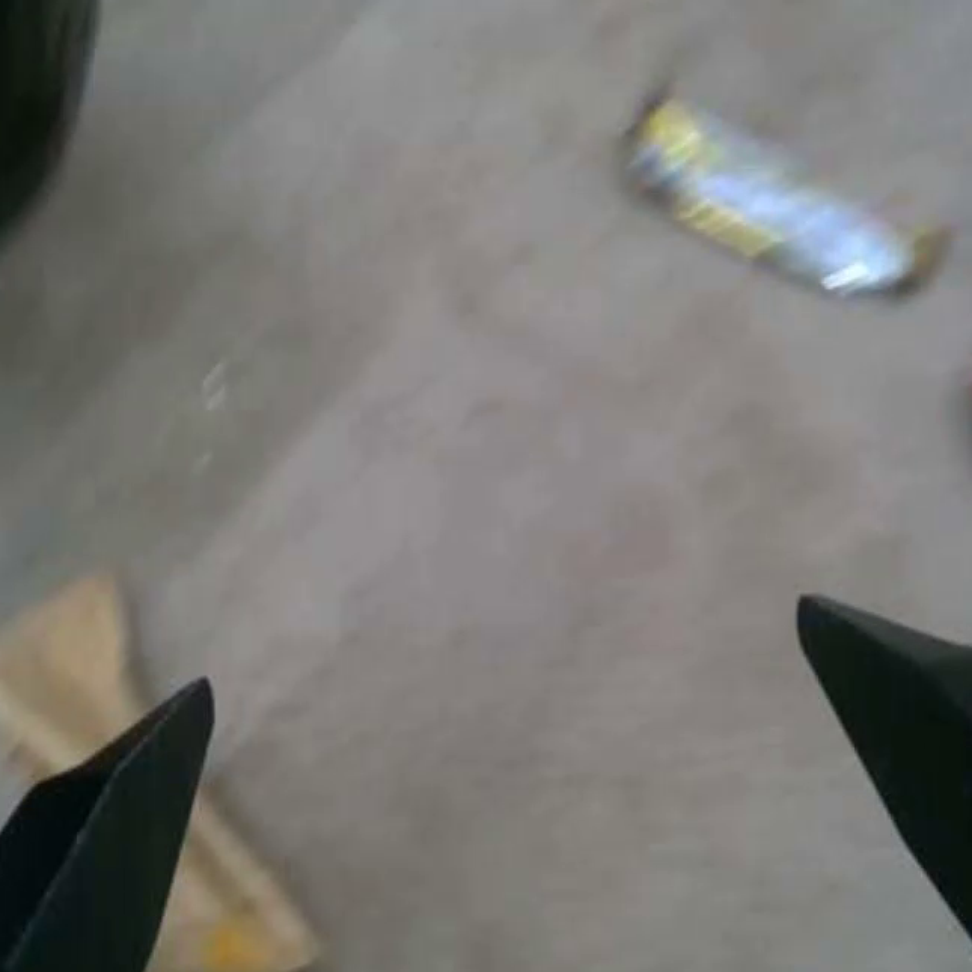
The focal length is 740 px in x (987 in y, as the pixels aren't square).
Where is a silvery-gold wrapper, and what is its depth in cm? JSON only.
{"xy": [706, 171], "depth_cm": 50.6}
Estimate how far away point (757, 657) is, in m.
0.37
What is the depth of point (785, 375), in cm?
43.9
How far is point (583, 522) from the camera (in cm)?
40.3
